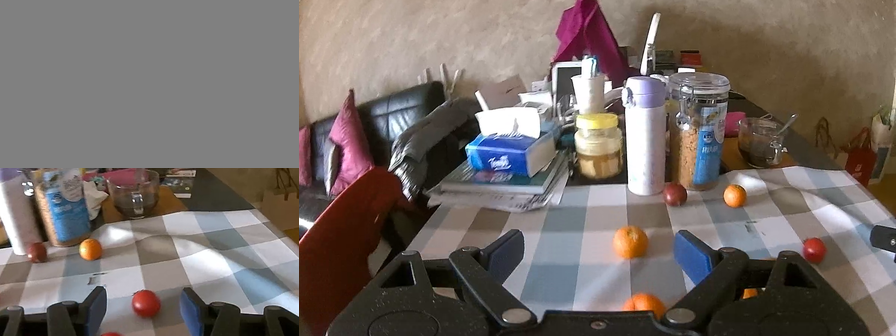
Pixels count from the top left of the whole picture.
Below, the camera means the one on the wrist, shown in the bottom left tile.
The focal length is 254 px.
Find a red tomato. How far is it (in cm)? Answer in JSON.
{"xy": [146, 303], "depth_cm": 29.2}
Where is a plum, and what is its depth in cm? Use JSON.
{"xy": [36, 252], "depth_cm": 41.4}
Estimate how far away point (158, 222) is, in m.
0.49
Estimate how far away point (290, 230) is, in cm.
173.0
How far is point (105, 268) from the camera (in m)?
0.40
